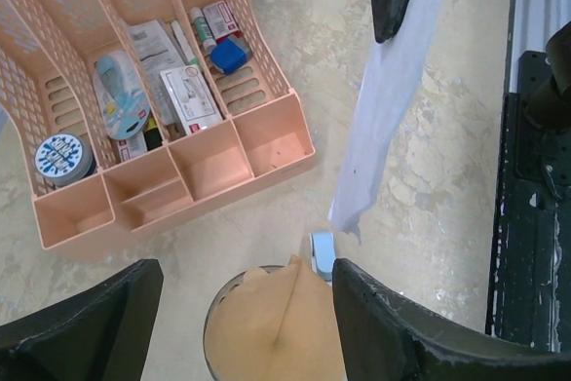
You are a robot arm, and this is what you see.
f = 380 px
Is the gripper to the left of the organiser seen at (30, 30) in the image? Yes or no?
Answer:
no
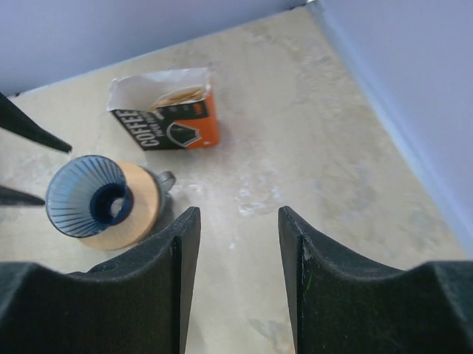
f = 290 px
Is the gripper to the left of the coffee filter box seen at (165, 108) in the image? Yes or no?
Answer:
no
